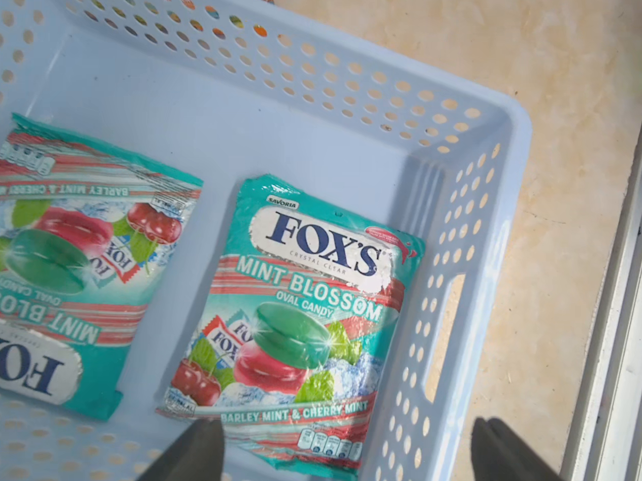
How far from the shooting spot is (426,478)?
15.7 cm

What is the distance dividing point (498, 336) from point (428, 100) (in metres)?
0.17

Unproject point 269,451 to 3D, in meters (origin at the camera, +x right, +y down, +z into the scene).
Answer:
(-0.030, 0.119, 0.210)

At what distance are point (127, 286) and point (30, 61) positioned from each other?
0.17 m

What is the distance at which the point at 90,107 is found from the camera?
0.25 meters

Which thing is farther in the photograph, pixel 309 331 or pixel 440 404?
pixel 309 331

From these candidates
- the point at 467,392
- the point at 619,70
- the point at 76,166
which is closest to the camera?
the point at 467,392

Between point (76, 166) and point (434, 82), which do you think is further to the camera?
point (76, 166)

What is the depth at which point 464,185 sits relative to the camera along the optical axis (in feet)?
0.71

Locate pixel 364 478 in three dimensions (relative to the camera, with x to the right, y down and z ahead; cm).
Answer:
(2.8, 14.1, 21.6)

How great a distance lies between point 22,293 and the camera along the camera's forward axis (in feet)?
0.69

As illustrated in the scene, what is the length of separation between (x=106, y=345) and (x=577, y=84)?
0.39 meters

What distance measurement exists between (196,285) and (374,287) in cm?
12.1

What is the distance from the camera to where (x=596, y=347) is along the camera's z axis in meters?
0.25

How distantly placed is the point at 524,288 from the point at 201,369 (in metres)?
0.23

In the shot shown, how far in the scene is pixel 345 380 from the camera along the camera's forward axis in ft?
0.70

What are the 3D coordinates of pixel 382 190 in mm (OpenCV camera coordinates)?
(48, -35, 254)

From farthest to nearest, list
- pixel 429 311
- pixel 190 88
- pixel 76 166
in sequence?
pixel 190 88 > pixel 76 166 > pixel 429 311

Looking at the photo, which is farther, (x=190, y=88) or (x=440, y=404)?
(x=190, y=88)

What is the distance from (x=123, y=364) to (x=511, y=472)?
0.718 ft

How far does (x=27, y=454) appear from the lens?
18.0 centimetres

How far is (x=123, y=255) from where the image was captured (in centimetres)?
22.2

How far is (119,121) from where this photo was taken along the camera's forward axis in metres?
0.25
